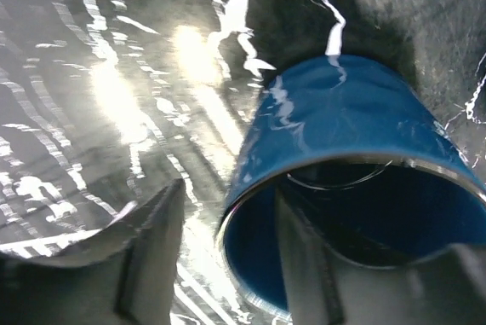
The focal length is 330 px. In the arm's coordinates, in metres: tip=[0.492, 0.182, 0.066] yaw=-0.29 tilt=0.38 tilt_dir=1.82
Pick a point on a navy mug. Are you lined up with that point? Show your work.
Navy mug: pixel (340, 131)
Spot straight below the gripper: (245, 136)
Offset right in the picture: about 0.039 m
Offset up in the picture: about 0.048 m
Picture right, in the arm's axes = (cos(yaw), sin(yaw)) = (cos(-0.29), sin(-0.29)) = (0.958, -0.286)
Picture up, in the arm's axes = (-sin(yaw), cos(yaw)) = (0.286, 0.958)
Move = offset right * picture right + offset up * picture up = 0.039 * (0.958, -0.286) + 0.048 * (0.286, 0.958) = (0.051, 0.035) m
New position = tip + move = (0.492, 0.182) + (0.051, 0.035) = (0.543, 0.217) m
Distance to move = sqrt(0.051^2 + 0.035^2) = 0.062 m
Lined up (within 0.02 m)? 0.062 >= 0.02, so no
